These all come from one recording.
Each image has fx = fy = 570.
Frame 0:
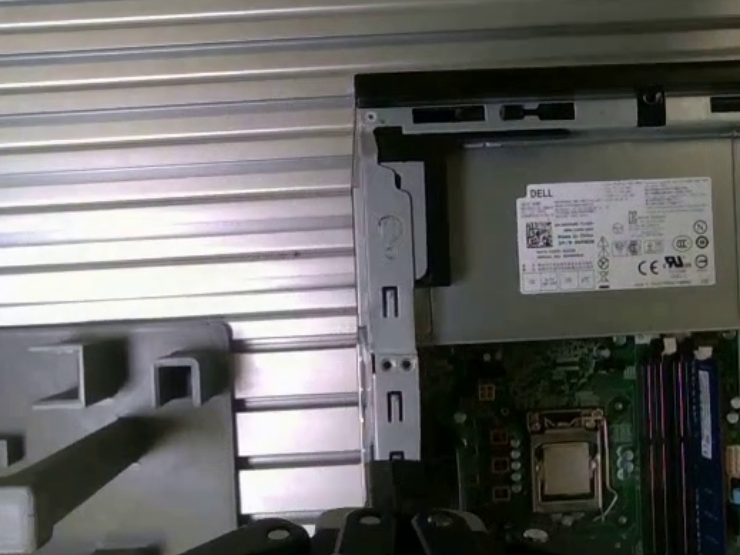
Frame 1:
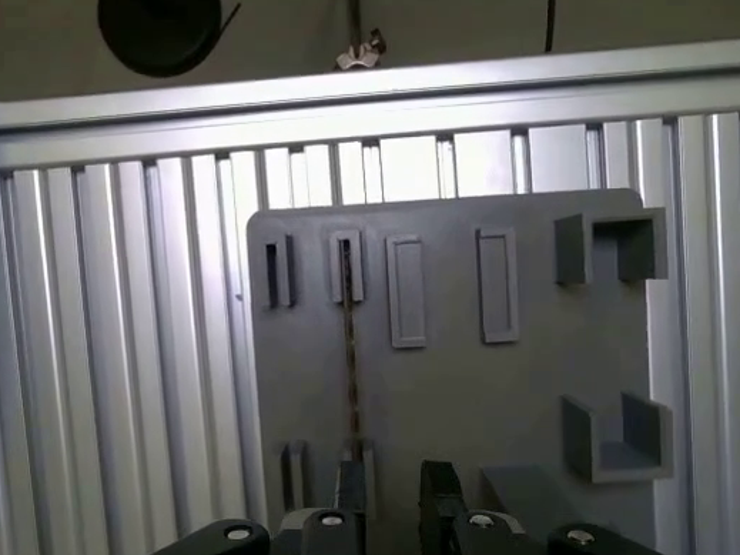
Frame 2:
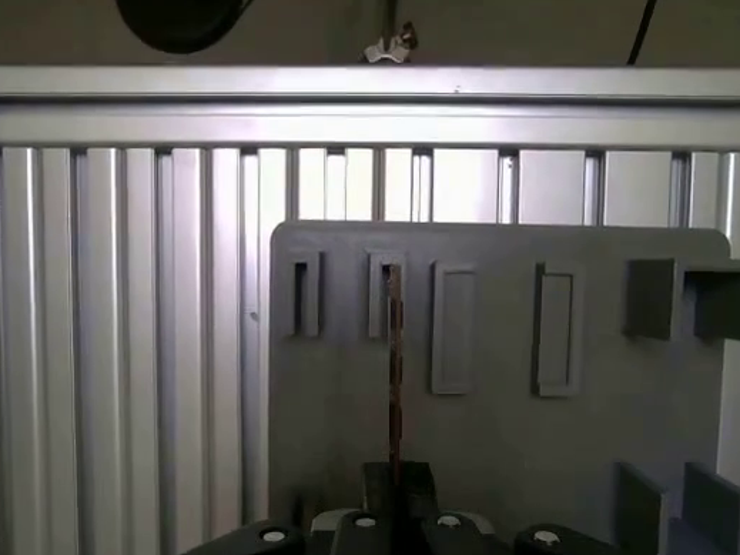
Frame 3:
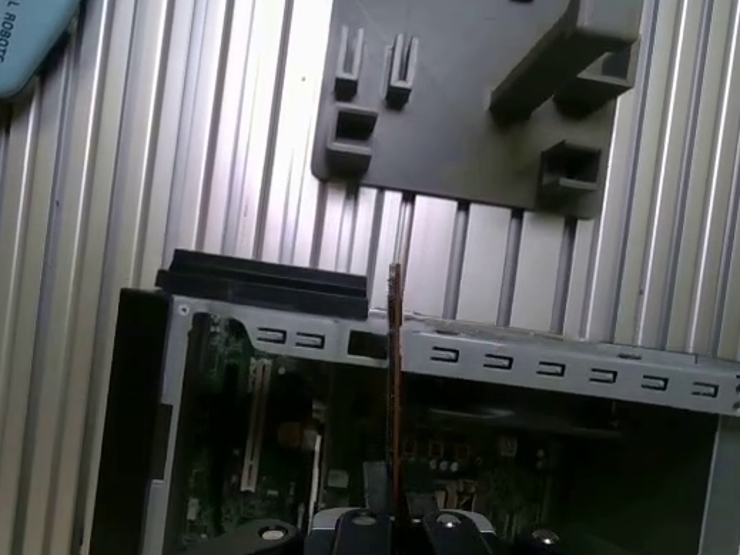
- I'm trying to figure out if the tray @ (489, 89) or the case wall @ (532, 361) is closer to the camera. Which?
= case wall
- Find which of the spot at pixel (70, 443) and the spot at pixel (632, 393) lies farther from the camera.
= spot at pixel (70, 443)
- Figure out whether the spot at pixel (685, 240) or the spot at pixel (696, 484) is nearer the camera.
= spot at pixel (696, 484)
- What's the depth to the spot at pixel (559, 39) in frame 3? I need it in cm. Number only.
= 28.3
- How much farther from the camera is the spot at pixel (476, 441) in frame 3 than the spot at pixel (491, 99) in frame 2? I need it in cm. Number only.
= 12.4
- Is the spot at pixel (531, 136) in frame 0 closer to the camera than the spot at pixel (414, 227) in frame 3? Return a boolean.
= True
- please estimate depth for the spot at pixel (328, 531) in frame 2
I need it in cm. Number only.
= 11.6
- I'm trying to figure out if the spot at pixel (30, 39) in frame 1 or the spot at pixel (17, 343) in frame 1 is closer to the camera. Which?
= spot at pixel (17, 343) in frame 1
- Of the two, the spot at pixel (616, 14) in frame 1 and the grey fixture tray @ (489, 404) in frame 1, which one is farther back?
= spot at pixel (616, 14) in frame 1
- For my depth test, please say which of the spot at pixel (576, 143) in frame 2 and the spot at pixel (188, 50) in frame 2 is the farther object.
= spot at pixel (188, 50) in frame 2
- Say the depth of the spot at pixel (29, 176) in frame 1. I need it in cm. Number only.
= 29.9
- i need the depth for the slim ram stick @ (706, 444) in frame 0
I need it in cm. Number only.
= 34.8
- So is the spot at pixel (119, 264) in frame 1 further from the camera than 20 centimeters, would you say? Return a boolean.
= True
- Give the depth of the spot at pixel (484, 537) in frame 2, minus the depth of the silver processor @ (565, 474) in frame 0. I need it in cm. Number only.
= -24.6
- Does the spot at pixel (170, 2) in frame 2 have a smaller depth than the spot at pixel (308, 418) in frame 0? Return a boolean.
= False
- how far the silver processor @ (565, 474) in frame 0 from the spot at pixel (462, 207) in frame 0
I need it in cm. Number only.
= 22.4
